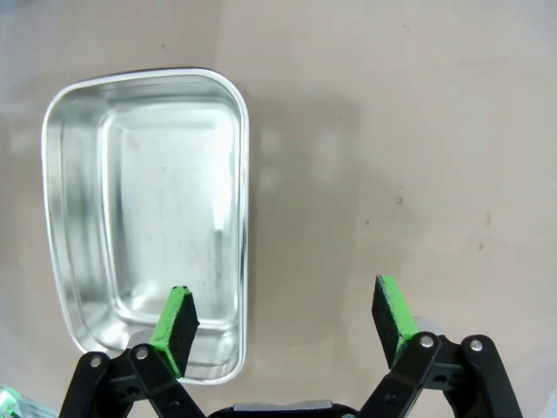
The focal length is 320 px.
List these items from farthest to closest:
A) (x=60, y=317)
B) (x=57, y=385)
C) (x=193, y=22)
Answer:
(x=57, y=385)
(x=60, y=317)
(x=193, y=22)

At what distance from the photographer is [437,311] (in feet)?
0.750

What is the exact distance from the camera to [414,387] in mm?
73

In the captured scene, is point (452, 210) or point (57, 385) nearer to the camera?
point (452, 210)

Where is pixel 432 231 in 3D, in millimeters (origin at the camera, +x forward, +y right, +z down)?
(213, 112, 11)

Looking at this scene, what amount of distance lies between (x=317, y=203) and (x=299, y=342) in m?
0.112

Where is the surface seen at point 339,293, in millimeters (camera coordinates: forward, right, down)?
(225, 45, 57)

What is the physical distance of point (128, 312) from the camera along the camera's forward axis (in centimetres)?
22.8

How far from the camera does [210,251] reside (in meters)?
0.217

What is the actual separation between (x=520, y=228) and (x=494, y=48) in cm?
14.9

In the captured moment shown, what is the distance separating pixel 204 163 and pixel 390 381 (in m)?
0.170

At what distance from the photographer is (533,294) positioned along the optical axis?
22.7 centimetres

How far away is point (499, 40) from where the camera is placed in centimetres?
17.7

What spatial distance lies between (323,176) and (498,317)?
0.212m

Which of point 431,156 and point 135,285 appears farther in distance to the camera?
point 135,285

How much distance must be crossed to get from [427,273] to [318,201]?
10.4cm

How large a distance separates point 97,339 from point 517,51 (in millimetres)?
399

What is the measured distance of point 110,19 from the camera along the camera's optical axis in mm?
179

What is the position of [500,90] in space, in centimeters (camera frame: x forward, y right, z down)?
(18.7, 17.1, -9.7)

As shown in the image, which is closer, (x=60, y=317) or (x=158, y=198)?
(x=158, y=198)

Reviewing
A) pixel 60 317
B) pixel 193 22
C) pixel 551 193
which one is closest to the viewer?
pixel 193 22

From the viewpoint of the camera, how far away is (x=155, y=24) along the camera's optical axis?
181 mm

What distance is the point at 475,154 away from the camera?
19.9cm
